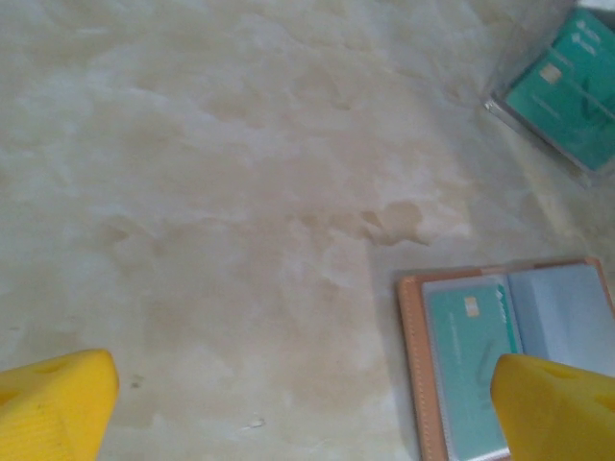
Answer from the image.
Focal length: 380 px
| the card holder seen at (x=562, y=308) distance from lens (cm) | 23 |
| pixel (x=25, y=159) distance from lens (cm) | 17 |
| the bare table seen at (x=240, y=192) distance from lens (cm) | 20 |
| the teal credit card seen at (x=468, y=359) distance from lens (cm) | 20 |
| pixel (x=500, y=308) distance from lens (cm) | 22 |
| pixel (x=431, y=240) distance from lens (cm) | 22 |
